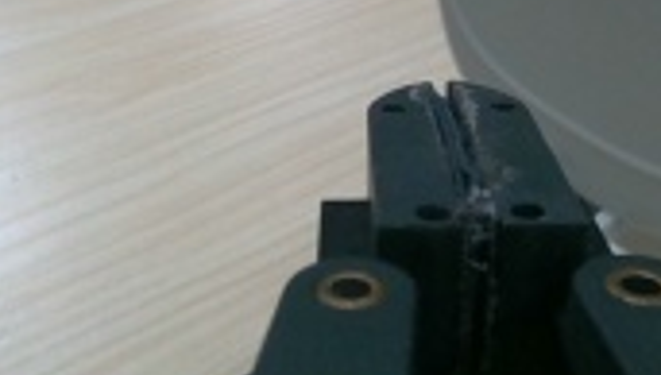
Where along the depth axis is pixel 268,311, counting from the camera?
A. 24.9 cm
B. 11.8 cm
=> A
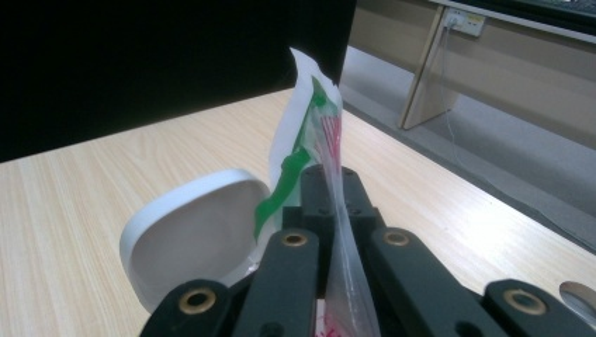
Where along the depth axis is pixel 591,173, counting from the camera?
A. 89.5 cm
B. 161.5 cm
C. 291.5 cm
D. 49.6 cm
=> B
